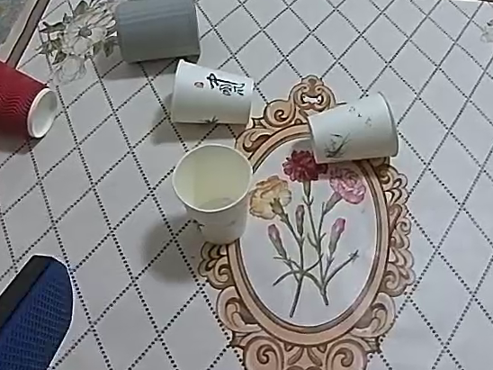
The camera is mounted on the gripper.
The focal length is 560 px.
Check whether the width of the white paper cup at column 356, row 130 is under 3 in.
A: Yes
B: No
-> A
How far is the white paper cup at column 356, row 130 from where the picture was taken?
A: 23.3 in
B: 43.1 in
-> A
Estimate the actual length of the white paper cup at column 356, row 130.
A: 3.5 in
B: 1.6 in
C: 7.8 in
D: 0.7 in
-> A
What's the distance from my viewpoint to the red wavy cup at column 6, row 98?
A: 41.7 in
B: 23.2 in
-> B
